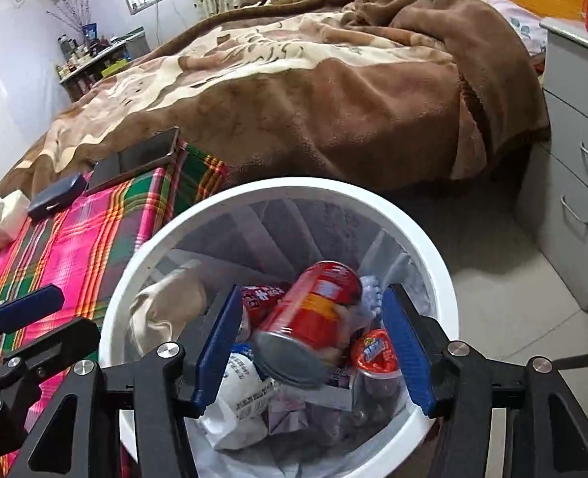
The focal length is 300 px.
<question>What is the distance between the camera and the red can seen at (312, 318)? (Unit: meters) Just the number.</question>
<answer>0.180</answer>
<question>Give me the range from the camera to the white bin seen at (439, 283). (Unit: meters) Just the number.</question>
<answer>0.155</answer>
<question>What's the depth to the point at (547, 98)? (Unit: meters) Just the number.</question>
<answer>0.420</answer>
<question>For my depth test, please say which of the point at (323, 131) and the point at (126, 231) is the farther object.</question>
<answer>point at (323, 131)</answer>
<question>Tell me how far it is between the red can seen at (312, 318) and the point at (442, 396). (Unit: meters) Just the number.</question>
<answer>0.120</answer>
